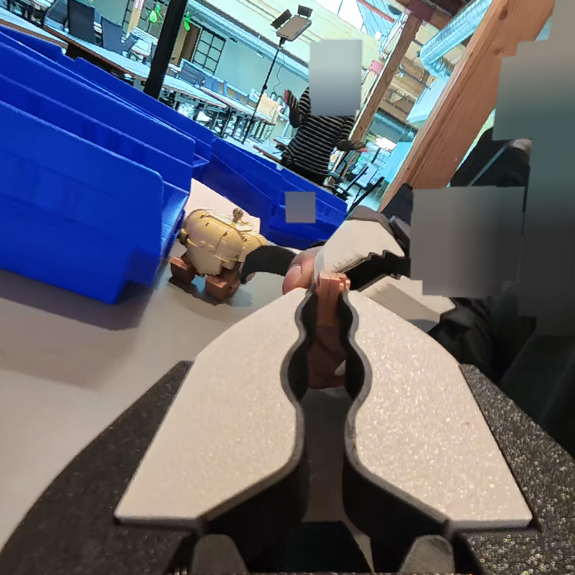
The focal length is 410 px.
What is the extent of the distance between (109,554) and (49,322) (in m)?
0.234

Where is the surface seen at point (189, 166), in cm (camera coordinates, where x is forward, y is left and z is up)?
(45.3, 9.7, 12.0)

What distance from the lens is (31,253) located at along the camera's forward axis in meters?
0.283

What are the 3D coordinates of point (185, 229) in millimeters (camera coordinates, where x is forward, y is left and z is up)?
(385, 87, 48)

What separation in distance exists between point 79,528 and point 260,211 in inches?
31.30

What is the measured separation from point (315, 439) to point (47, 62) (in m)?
0.592

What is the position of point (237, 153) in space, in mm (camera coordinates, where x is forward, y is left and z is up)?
(878, 93, 260)

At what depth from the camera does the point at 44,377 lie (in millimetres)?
219

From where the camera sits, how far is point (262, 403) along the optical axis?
82 mm

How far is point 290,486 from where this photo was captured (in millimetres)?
67

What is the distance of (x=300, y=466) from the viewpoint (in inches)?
2.77

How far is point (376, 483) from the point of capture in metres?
0.063

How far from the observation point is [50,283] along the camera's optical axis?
29.4cm

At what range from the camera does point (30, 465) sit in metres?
0.173

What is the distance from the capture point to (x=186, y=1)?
1394 mm
